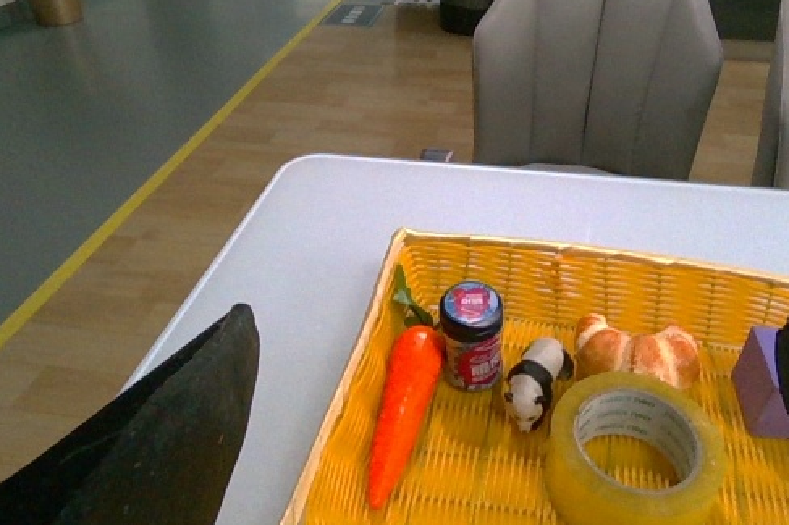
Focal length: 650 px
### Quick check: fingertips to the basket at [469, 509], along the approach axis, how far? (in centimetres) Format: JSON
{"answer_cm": 18.6}

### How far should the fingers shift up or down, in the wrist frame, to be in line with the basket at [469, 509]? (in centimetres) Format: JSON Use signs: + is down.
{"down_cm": 32.2}

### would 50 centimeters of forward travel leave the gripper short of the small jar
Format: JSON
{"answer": false}

